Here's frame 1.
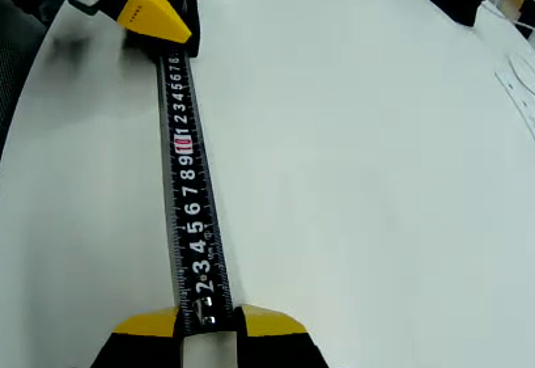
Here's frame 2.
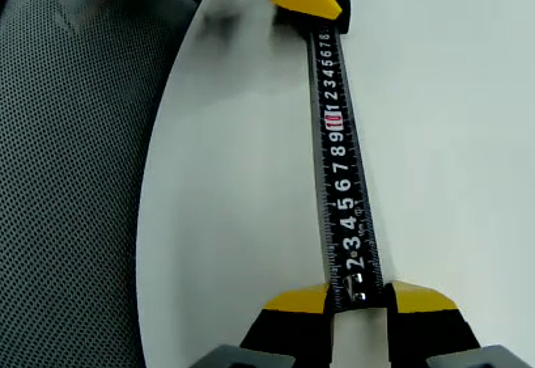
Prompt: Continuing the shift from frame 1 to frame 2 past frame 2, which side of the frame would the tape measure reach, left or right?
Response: right

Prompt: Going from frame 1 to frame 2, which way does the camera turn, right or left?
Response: left

